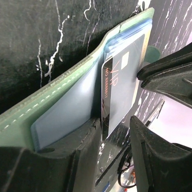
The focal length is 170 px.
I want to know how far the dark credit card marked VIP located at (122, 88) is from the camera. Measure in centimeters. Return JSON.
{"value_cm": 14.5}

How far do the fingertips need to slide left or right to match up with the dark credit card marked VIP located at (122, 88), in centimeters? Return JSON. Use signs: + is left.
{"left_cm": -0.7}

